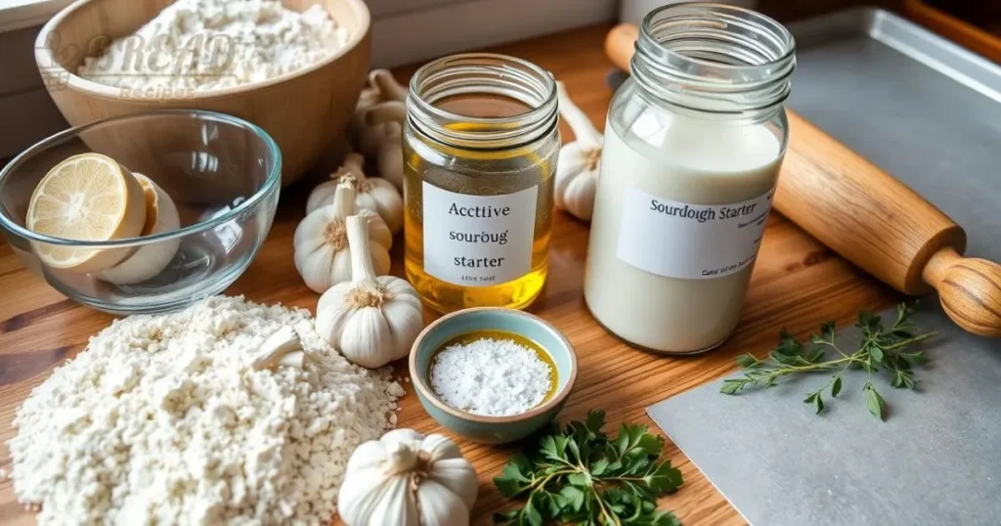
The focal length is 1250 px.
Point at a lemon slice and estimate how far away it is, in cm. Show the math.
Position in the image: (86, 210)
Edge pixels: (41, 258), (126, 169)
Size in the image = √((126 − 41)² + (258 − 169)²) = 123 px
True size ≈ 6.1 cm
Depth = focal length × true size ÷ size in the image = 1250 × 6.1 ÷ 123 = 62.0 cm
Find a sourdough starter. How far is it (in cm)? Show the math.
Position in the image: (678, 229)
Edge pixels: (644, 347), (709, 120)
Size in the image = √((709 − 644)² + (347 − 120)²) = 236 px
True size ≈ 11.2 cm
Depth = focal length × true size ÷ size in the image = 1250 × 11.2 ÷ 236 = 59.3 cm
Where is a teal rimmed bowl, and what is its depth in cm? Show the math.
Position in the image: (493, 323)
Edge pixels: (411, 369), (575, 374)
Size in the image = √((575 − 411)² + (374 − 369)²) = 164 px
True size ≈ 7.7 cm
Depth = focal length × true size ÷ size in the image = 1250 × 7.7 ÷ 164 = 58.7 cm
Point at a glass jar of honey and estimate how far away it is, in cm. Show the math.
Position in the image: (480, 181)
Edge pixels: (473, 306), (484, 53)
Size in the image = √((484 − 473)² + (306 − 53)²) = 253 px
True size ≈ 12.6 cm
Depth = focal length × true size ÷ size in the image = 1250 × 12.6 ÷ 253 = 62.3 cm
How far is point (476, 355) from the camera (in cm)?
59.9
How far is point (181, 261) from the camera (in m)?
0.653
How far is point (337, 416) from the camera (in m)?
0.562
